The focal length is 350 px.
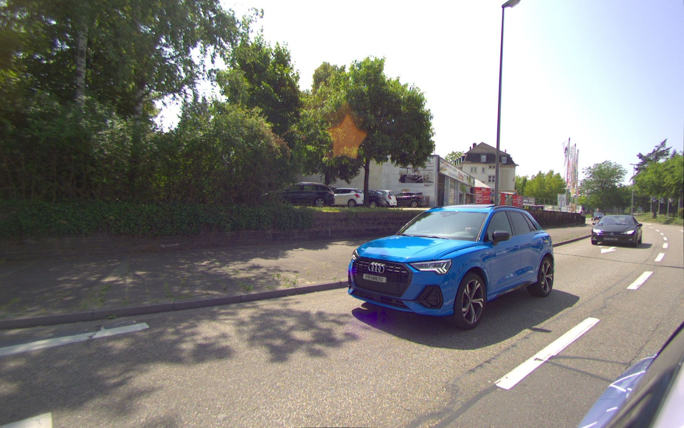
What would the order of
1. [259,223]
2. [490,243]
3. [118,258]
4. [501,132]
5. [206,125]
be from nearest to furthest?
[490,243]
[118,258]
[206,125]
[259,223]
[501,132]

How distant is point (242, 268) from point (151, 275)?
1.81 meters

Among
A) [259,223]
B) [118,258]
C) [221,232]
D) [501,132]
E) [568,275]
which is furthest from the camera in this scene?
[501,132]

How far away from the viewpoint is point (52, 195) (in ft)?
29.1

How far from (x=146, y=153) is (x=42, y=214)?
275cm

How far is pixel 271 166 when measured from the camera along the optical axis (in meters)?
13.1

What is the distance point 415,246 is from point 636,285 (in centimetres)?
559

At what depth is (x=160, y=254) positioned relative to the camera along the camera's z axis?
964 cm

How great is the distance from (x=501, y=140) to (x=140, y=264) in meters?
14.3

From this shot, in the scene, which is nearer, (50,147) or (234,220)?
(50,147)

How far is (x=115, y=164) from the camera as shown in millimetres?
9916

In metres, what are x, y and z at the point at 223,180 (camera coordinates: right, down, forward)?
(-3.99, -1.00, 12.40)

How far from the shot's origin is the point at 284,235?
12.8 metres

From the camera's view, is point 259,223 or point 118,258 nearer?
point 118,258

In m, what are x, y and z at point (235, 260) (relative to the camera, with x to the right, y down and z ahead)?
(-2.58, 1.23, 8.96)

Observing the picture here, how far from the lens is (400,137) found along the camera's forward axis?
631 inches

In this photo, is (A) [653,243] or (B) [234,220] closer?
(B) [234,220]

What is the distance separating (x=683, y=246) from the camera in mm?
14807

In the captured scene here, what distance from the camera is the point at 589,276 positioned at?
8067mm

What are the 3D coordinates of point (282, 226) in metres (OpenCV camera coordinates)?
(-1.96, 0.58, 12.66)

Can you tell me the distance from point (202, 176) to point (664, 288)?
1171 cm

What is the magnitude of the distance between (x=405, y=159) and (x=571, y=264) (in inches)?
476

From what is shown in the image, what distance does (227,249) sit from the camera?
422 inches
